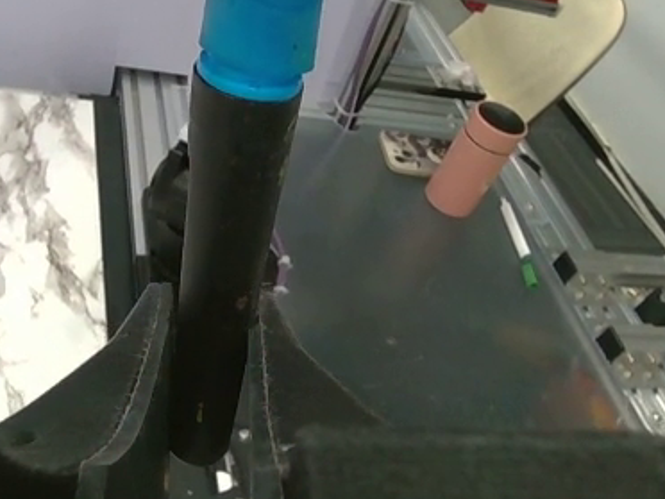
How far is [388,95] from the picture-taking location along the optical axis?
1.025 metres

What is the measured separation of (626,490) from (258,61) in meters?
0.075

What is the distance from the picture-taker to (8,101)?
2.434 feet

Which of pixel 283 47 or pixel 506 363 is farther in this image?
pixel 506 363

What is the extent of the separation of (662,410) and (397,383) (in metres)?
0.306

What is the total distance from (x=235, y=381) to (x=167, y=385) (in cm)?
1.8

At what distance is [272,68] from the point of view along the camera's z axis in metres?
0.097

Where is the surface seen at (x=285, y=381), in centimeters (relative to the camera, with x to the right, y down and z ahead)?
(-0.6, 1.7, 9.2)

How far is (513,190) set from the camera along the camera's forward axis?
0.967 meters

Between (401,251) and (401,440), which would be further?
(401,251)

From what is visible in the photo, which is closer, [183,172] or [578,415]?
[183,172]

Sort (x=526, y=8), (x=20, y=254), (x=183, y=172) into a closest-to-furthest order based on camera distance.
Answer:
(x=183, y=172), (x=20, y=254), (x=526, y=8)

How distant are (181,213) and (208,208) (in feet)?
1.508

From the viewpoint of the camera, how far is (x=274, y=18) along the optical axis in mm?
93

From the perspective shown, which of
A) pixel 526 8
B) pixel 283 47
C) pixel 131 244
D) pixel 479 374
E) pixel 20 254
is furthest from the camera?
pixel 526 8

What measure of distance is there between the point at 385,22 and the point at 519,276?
0.341 m

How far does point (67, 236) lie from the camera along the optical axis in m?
0.647

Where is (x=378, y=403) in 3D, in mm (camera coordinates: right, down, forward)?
(40, 138, 649)

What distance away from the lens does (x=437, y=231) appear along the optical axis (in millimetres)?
852

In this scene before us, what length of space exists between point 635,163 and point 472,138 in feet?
7.154

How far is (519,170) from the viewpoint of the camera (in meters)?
1.003

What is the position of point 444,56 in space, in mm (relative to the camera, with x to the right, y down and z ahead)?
(184, -321, 1175)

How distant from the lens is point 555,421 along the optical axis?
0.718 m
